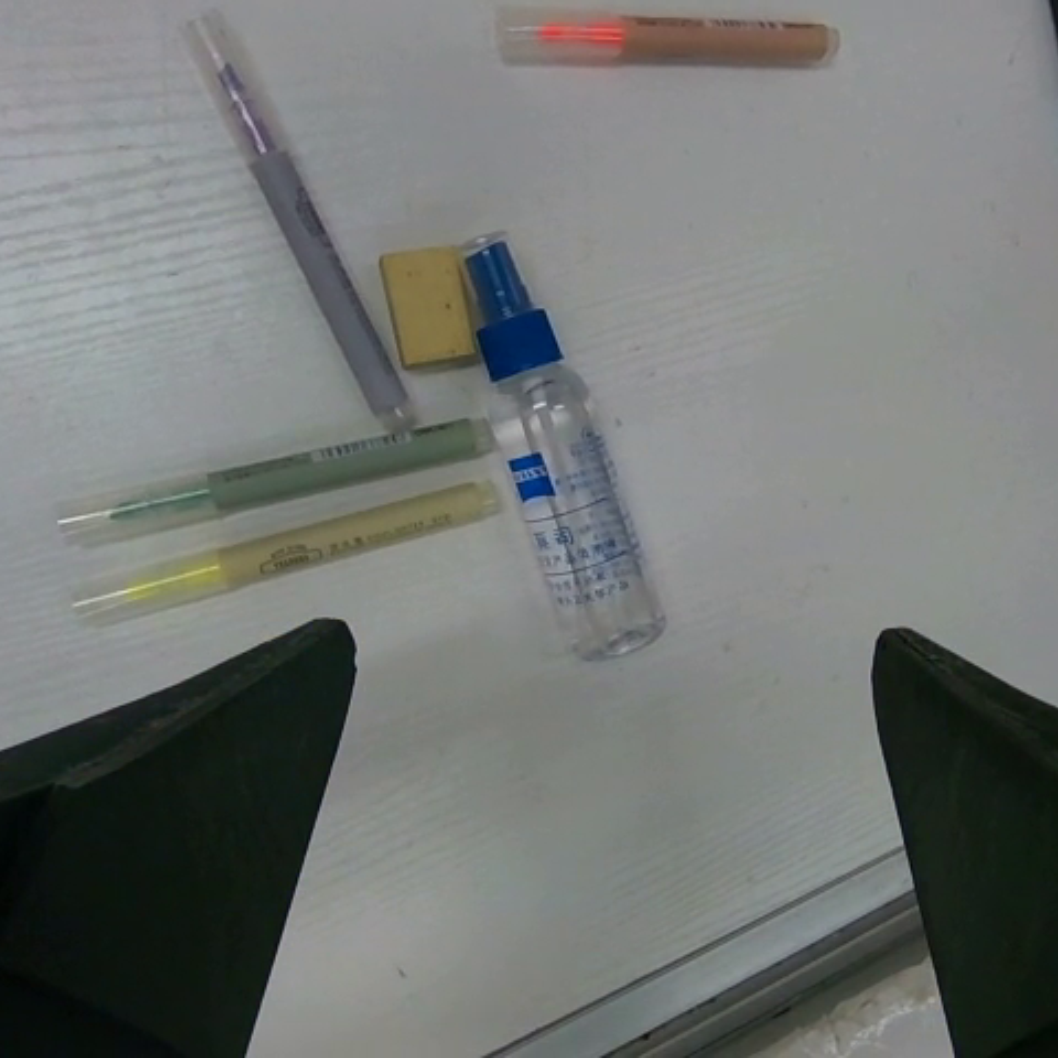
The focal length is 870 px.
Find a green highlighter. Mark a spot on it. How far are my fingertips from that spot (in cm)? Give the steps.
Where the fingertips would meet: pixel (606, 640), depth ≈ 14.9 cm
Green highlighter: pixel (203, 497), depth ≈ 24.2 cm
Ahead = object depth - fingertip depth = 24.2 - 14.9 = 9.3 cm
Right of the fingertips ≈ -11.7 cm
Down from the fingertips ≈ -3.0 cm
Straight-line distance = sqrt(ahead^2 + right^2 + down^2) = sqrt(9.3^2 + (-11.7)^2 + (-3.0)^2) = 15.2 cm
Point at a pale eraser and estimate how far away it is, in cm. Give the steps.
Location: (424, 285)
Edges: (418, 249), (437, 366)
Apparent size = sqrt((437 - 418)^2 + (366 - 249)^2) = 119 px
True size ≈ 3.4 cm
Distance = focal length * true size / apparent size = 870 * 3.4 / 119 = 24.9 cm
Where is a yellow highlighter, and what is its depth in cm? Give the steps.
Location: (195, 578)
Edges: (76, 610), (495, 496)
Apparent size = sqrt((495 - 76)^2 + (610 - 496)^2) = 434 px
True size ≈ 12.0 cm
Distance = focal length * true size / apparent size = 870 * 12.0 / 434 = 24.1 cm
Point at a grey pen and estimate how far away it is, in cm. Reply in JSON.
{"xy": [210, 42], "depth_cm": 23.5}
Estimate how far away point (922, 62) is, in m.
0.32
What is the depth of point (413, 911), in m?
0.28
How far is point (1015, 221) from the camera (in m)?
0.34
